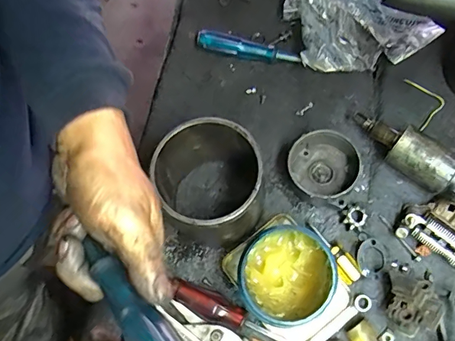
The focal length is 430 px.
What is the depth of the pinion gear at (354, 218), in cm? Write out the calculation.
Edge pixels: (342, 217), (368, 217)
True size ≈ 2.9 cm
Size in pixels = 368 − 342 = 26 px
Depth = focal length × true size / size in pixels = 430 × 2.9 / 26 = 48.0 cm
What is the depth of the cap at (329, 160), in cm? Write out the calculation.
Edge pixels: (286, 164), (361, 164)
True size ≈ 8.7 cm
Size in pixels = 361 − 286 = 75 px
Depth = focal length × true size / size in pixels = 430 × 8.7 / 75 = 49.9 cm
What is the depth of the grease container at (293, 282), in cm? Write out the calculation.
Edge pixels: (287, 224), (287, 328)
True size ≈ 10.3 cm
Size in pixels = 328 − 224 = 104 px
Depth = focal length × true size / size in pixels = 430 × 10.3 / 104 = 42.6 cm
